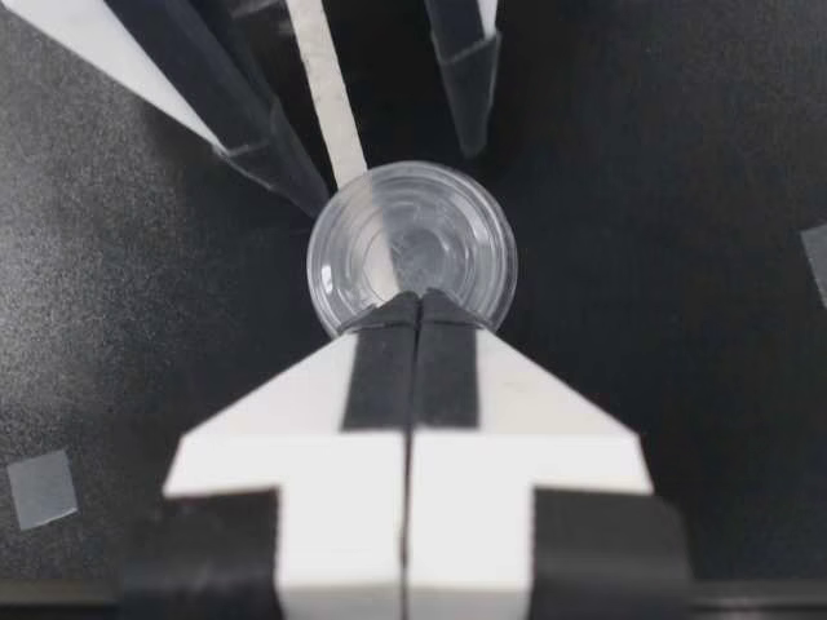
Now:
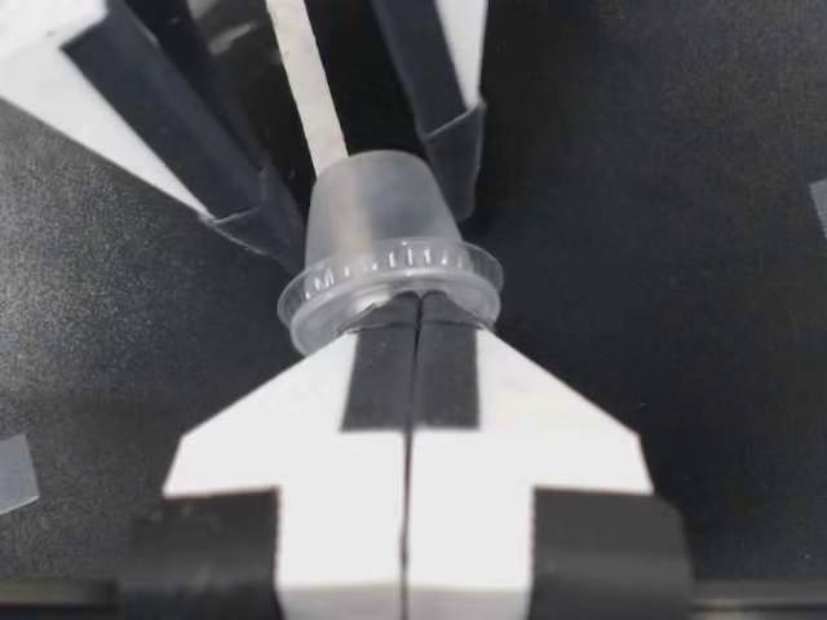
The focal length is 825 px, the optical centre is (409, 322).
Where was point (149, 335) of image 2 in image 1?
[184, 359]
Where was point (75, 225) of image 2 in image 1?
[117, 255]
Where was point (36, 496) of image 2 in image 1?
[75, 508]
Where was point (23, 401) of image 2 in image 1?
[64, 418]
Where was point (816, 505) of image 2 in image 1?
[804, 531]
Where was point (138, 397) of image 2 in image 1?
[173, 417]
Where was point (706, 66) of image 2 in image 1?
[707, 122]
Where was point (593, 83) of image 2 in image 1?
[603, 135]
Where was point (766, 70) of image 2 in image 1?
[763, 127]
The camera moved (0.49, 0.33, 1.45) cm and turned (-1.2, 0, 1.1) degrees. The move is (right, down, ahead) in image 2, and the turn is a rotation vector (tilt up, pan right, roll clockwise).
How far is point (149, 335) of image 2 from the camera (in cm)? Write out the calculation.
In image 1: (184, 359)
Lens distortion: small
With the camera's turn undone = (184, 359) rotated by (1.2, 0, -1.1) degrees = (185, 346)
Parallax in x = 185 - 149 = 36 px
Pixels from centre = 185 - 409 = -224 px
Depth = (focal length * move right - pixels from centre * move ahead) / parallax = (825 * 0.49 - (-224) * 1.45) / 36 = (404.25 - (-324.8)) / 36 = 729.05 / 36 = 20.3 cm
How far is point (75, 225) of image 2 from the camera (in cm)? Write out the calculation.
In image 1: (117, 255)
Lens distortion: small
With the camera's turn undone = (117, 255) rotated by (1.2, 0, -1.1) degrees = (115, 243)
Parallax in x = 115 - 75 = 40 px
Pixels from centre = 115 - 409 = -294 px
Depth = (focal length * move right - pixels from centre * move ahead) / parallax = (825 * 0.49 - (-294) * 1.45) / 40 = (404.25 - (-426.3)) / 40 = 830.55 / 40 = 20.8 cm
